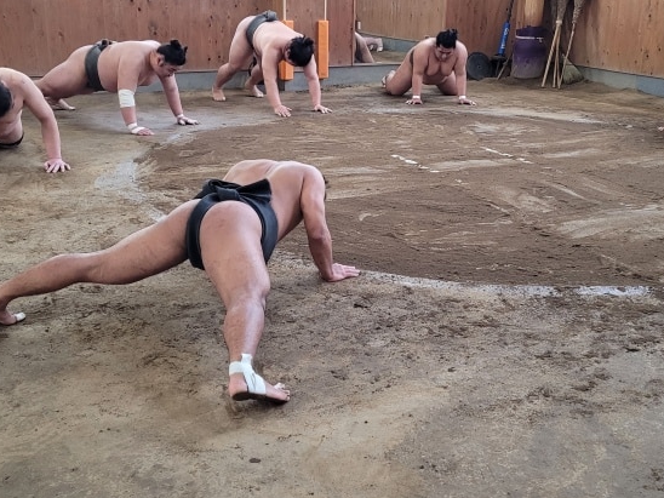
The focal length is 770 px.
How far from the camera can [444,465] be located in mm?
1695

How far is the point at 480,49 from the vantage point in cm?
869

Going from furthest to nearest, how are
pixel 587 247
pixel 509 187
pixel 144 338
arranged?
pixel 509 187 > pixel 587 247 > pixel 144 338

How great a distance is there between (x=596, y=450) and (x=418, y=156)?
3.09 metres

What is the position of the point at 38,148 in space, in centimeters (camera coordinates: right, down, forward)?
(-179, -62, 472)

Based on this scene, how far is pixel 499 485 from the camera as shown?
1635 millimetres

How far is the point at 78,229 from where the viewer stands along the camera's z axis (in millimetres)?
3291

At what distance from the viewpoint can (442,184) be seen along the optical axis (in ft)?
13.3

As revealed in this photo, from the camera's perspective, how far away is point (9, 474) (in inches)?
65.0

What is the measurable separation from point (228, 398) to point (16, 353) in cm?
67

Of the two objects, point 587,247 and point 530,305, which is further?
point 587,247

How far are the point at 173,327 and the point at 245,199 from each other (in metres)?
0.50

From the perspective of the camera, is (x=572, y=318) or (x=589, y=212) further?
(x=589, y=212)

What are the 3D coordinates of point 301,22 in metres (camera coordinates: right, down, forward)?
(-0.30, -2.20, 7.40)

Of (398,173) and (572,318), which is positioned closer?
(572,318)

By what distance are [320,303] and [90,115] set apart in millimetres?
4058

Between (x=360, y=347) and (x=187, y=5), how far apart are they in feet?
18.9

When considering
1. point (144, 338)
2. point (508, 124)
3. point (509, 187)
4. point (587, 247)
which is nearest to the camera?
point (144, 338)

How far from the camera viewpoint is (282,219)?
2.30 meters

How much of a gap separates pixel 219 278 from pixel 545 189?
8.00 feet

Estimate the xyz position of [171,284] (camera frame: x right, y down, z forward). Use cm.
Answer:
(-56, 12, 271)

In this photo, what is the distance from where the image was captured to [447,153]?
4779mm

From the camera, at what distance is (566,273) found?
2.88 meters
